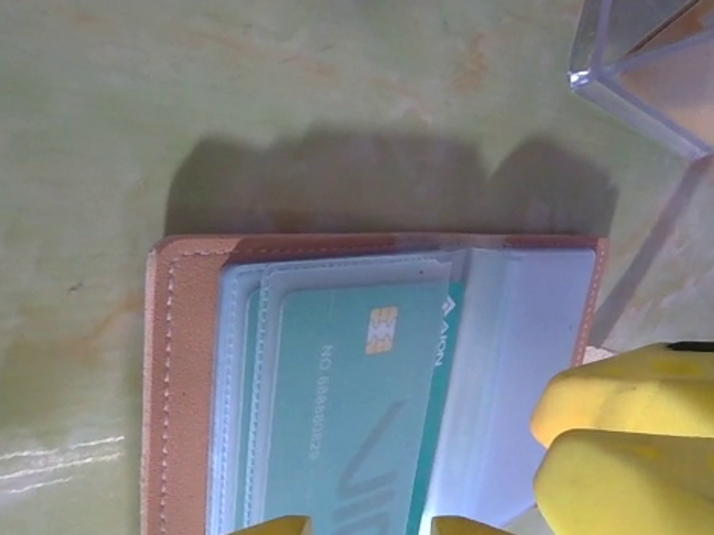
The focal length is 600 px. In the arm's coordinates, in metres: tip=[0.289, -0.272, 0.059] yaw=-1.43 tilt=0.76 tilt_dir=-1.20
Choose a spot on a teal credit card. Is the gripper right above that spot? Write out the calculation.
Teal credit card: at (341, 413)
Spot straight below the gripper: (250, 423)
Error right in the image ≈ 0.023 m
Error up in the image ≈ -0.005 m
Image right, in the arm's axes = (cos(yaw), sin(yaw)) = (cos(-1.43), sin(-1.43)) = (0.140, -0.990)
Image up, in the arm's axes = (-sin(yaw), cos(yaw)) = (0.990, 0.140)
Move = error right × image right + error up × image up = 0.023 × (0.140, -0.990) + (-0.005) × (0.990, 0.140) = (-0.002, -0.023) m
New position = tip + move = (0.289, -0.272) + (-0.002, -0.023) = (0.287, -0.295) m
Distance to move = √((-0.002)² + (-0.023)²) = 0.023 m
Lined up (within 0.02 m)? 0.023 ≥ 0.02, so no
